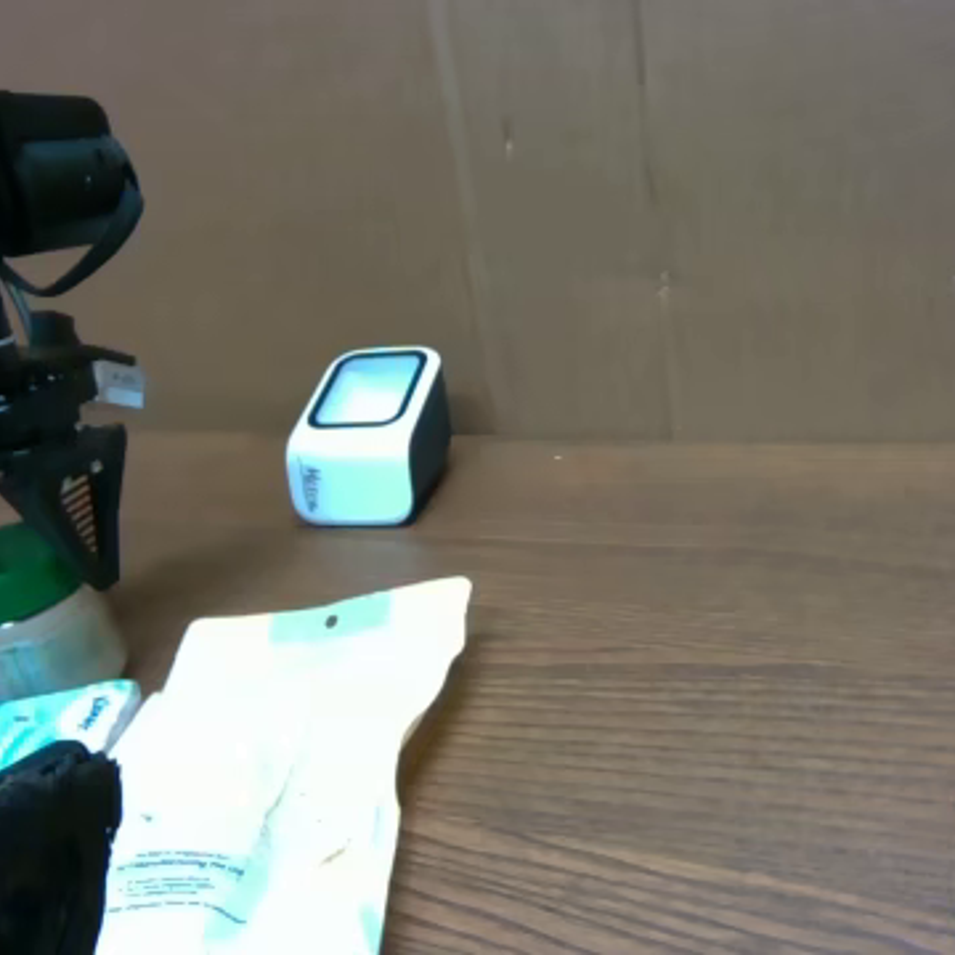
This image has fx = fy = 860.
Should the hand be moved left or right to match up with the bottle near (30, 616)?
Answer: left
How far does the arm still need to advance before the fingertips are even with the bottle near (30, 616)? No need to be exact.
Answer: Still 10 in.
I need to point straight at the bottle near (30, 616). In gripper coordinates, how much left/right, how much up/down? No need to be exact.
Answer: Go 10 in left and 6 in down.
